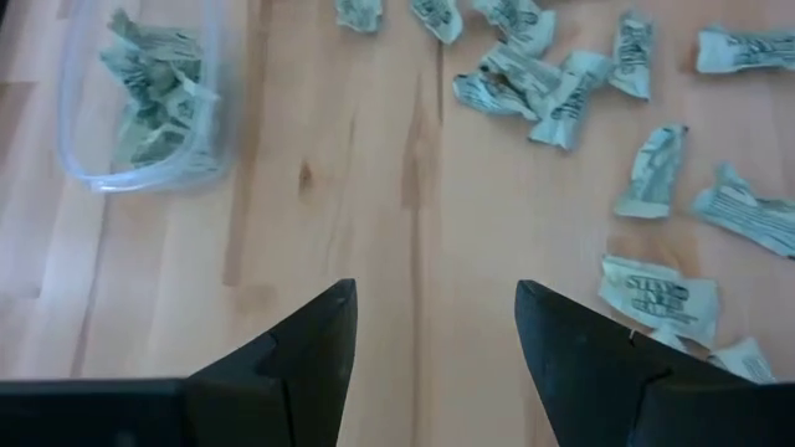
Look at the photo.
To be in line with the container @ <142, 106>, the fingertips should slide 6.5 inches left.
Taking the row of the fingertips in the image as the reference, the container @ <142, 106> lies above it.
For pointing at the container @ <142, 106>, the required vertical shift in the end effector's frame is up.
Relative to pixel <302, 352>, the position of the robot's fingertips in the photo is higher.
